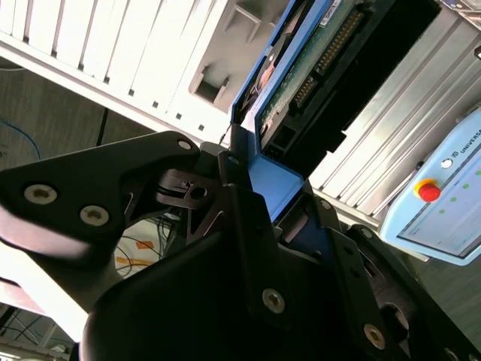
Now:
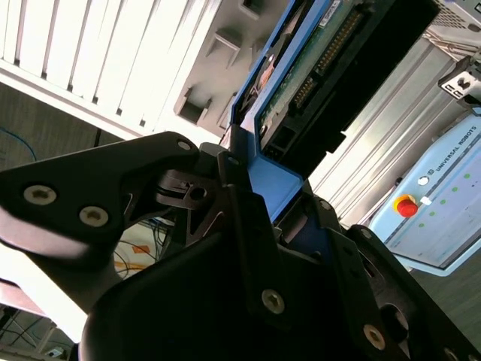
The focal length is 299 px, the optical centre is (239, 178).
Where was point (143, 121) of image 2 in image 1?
[155, 102]
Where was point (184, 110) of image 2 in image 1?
[200, 88]
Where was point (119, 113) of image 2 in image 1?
[131, 94]
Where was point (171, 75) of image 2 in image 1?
[187, 53]
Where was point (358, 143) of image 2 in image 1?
[379, 125]
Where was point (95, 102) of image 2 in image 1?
[106, 82]
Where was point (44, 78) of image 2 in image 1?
[54, 56]
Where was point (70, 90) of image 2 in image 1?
[81, 69]
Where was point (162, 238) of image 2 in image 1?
[167, 233]
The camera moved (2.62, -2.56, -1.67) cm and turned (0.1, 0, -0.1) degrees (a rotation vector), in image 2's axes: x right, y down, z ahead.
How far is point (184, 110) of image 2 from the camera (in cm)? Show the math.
Match in image 1: (200, 88)
Lens distortion: small
Without the rotation = (200, 88) rotated by (-0.1, 0, 0.1) degrees = (200, 89)
Disparity in y = 89 - 110 = -21 px
Pixels from centre = 89 - 178 = -89 px
Depth = (focal length * move down - pixels from centre * move ahead) / disparity = (299 * (-2.56) - (-89) * (-1.67)) / (-21) = (-765.44 - 148.63) / (-21) = -914.07 / (-21) = 43.5 cm
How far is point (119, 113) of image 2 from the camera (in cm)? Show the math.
Match in image 1: (131, 94)
Lens distortion: small
Without the rotation = (131, 94) rotated by (-0.1, 0, 0.1) degrees = (131, 94)
Disparity in y = 94 - 113 = -19 px
Pixels from centre = 94 - 178 = -84 px
Depth = (focal length * move down - pixels from centre * move ahead) / disparity = (299 * (-2.56) - (-84) * (-1.67)) / (-19) = (-765.44 - 140.28) / (-19) = -905.72 / (-19) = 47.7 cm
